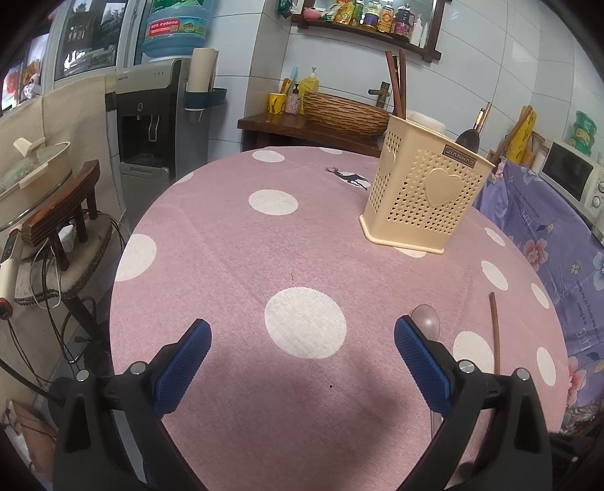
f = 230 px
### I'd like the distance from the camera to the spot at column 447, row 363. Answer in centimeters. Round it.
7cm

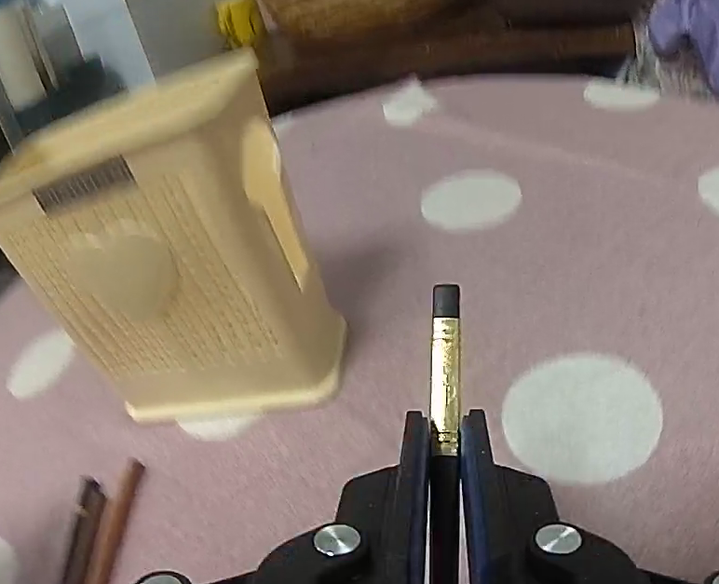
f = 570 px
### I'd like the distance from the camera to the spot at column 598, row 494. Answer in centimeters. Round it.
20cm

